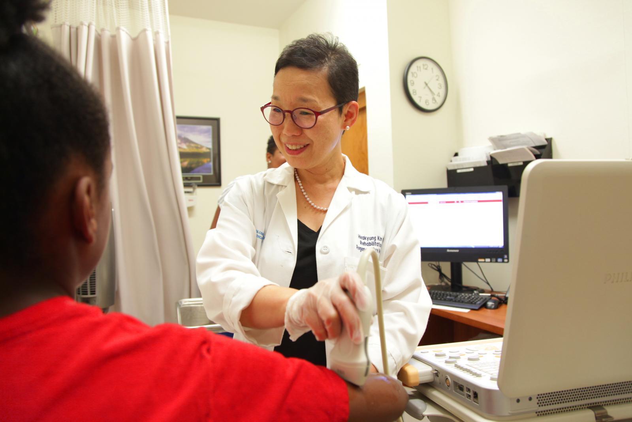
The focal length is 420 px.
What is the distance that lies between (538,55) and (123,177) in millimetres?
2309

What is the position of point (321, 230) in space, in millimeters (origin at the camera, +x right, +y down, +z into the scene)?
(14, 53, 1141)

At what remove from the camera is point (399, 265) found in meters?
1.06

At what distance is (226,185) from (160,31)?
195cm

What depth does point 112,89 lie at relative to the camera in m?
2.26

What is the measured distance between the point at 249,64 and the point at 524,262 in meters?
4.03

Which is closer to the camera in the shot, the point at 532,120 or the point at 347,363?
the point at 347,363

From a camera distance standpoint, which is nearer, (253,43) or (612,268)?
(612,268)

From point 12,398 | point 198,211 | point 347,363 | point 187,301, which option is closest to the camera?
point 12,398

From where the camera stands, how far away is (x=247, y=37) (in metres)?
4.29

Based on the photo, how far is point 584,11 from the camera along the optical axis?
6.59 feet

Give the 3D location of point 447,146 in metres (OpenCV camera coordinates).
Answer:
(0.88, -0.43, 2.82)

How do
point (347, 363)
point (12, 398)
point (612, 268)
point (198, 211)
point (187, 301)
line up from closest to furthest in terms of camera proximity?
point (12, 398) < point (347, 363) < point (612, 268) < point (187, 301) < point (198, 211)

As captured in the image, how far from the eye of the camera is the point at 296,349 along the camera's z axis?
110 cm

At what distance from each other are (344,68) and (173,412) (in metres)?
0.94

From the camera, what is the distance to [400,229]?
1112 mm

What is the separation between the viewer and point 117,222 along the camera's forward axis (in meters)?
2.17

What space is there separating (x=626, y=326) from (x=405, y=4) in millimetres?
2491

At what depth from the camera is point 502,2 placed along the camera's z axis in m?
2.44

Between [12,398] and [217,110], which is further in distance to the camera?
[217,110]

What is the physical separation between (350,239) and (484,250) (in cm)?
136

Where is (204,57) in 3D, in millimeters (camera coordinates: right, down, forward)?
(-1080, -1487, 4078)

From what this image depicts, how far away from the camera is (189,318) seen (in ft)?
6.86
